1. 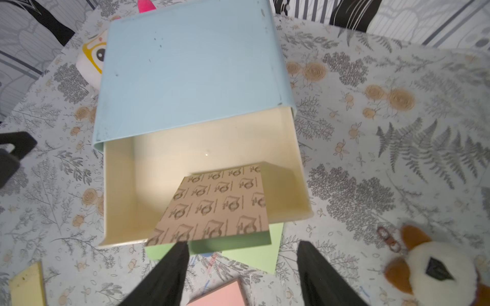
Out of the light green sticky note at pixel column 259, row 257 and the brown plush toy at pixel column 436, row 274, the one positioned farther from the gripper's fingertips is the brown plush toy.
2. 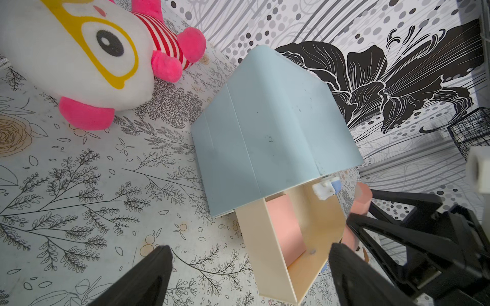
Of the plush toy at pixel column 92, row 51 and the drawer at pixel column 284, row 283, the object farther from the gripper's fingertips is the plush toy.
